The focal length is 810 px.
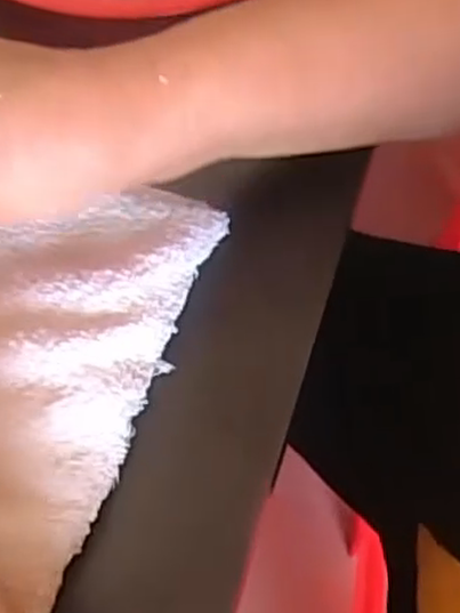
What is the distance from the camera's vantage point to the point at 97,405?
0.281m

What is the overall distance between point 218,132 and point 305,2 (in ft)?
0.200

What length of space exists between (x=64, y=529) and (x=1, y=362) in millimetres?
61

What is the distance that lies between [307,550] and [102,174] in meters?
0.824

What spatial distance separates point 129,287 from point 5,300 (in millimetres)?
47

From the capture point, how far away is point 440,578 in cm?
35.1

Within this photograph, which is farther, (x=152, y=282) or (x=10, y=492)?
(x=152, y=282)

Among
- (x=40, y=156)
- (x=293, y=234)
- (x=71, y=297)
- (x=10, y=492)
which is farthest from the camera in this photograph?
(x=293, y=234)

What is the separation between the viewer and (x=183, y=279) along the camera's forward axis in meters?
0.309

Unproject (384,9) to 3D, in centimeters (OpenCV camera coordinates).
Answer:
(5.6, -10.9, 28.6)

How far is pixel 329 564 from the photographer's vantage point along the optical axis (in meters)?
0.989

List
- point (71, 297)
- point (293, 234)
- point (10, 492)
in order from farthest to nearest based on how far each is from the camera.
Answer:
point (293, 234)
point (71, 297)
point (10, 492)

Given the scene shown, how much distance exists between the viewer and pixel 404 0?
289mm

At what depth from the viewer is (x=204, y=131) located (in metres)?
0.263

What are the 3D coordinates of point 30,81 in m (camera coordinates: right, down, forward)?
(-0.057, -0.065, 0.231)

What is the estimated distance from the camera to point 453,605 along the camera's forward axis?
0.331 meters

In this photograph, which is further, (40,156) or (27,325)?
(27,325)

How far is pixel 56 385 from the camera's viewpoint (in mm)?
280

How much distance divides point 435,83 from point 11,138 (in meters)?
0.164

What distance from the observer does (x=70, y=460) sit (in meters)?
0.275

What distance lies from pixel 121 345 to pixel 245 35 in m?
0.116

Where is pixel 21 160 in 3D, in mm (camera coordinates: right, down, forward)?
(-61, -43, 237)
